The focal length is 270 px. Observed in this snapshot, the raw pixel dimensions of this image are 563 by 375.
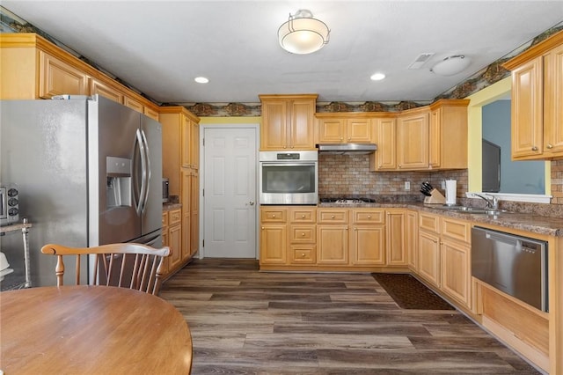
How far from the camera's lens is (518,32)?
7.34 feet

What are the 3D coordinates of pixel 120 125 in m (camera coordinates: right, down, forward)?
(-1.23, -0.48, 2.10)

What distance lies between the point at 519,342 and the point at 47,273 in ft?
10.8

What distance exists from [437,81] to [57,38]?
12.9 ft

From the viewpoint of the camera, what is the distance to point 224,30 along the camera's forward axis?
87.1 inches

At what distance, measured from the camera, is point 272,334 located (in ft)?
7.00

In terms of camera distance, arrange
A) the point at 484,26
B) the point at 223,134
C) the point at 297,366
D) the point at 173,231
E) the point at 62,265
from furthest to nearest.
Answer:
the point at 223,134 → the point at 173,231 → the point at 484,26 → the point at 297,366 → the point at 62,265

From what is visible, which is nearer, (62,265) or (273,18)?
(62,265)

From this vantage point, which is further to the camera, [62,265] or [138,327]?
[62,265]

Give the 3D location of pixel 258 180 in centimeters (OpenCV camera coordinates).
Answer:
(-36, -10, 426)

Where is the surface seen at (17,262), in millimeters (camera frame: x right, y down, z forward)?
(-1757, 500, 1820)

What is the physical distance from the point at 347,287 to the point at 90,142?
9.21 ft

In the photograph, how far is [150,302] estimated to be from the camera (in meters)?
0.96

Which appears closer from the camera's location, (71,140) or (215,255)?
(71,140)

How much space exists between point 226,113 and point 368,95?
2115 millimetres

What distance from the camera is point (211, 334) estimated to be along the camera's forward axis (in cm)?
212

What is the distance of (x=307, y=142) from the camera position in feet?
12.3

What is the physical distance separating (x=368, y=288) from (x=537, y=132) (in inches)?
81.9

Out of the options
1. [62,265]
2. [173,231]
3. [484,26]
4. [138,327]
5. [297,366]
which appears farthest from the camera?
[173,231]

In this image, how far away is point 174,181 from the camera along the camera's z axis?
12.1 feet

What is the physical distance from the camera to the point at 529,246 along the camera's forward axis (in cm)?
172

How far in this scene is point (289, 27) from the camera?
1.93 metres

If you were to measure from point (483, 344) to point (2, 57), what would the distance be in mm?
4027
